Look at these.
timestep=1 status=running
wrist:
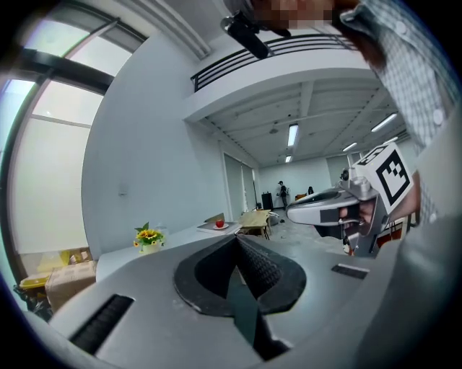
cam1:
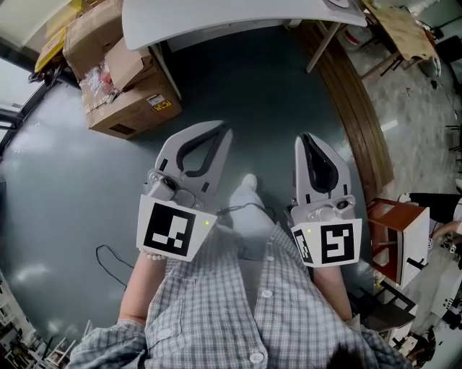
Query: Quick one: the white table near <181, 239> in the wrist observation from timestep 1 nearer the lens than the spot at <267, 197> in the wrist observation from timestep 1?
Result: yes
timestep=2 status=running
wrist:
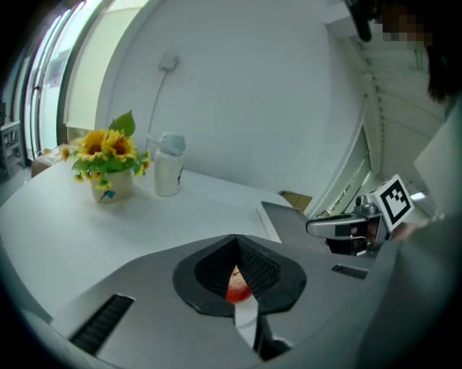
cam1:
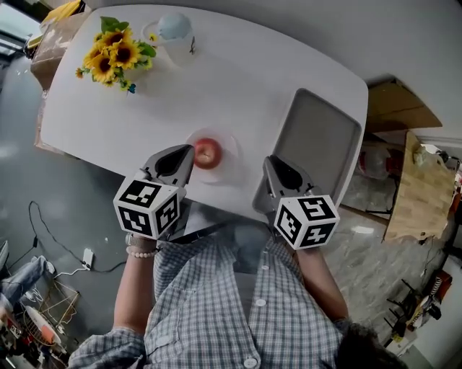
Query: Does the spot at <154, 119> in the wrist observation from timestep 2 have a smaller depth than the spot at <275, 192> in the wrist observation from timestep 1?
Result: yes
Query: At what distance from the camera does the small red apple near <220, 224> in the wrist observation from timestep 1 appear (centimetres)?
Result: 101
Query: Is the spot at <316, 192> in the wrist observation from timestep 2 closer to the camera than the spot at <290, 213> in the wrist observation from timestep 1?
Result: no
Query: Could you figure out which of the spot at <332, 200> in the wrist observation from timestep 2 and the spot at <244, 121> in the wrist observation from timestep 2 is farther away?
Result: spot at <332, 200> in the wrist observation from timestep 2
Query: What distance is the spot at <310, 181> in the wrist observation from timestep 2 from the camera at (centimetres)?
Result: 104
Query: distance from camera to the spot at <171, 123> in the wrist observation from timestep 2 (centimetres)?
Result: 49
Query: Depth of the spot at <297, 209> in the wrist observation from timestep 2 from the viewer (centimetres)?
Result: 50
